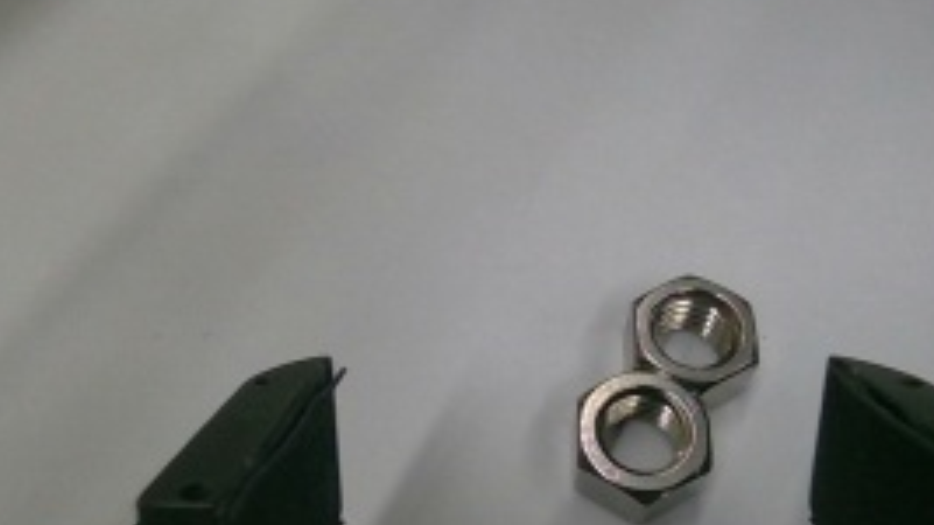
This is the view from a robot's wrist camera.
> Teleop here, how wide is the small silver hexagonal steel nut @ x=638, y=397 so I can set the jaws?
Approximately 2 centimeters.
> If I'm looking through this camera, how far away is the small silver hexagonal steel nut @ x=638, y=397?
Approximately 12 centimeters.
